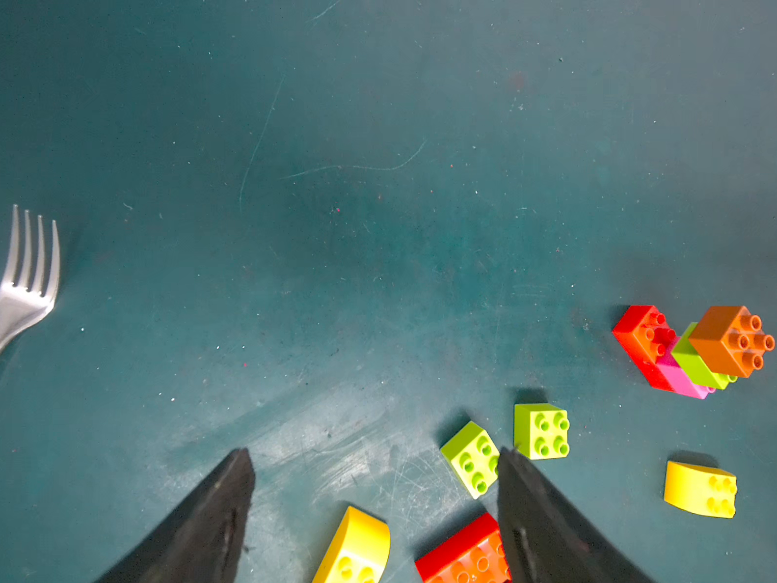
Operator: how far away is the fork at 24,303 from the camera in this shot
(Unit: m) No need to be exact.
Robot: 0.18 m
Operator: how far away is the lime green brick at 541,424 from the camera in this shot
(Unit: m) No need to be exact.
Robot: 0.24 m
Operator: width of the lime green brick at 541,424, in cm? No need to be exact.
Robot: 4 cm
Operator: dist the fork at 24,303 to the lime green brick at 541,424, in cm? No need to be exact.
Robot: 33 cm
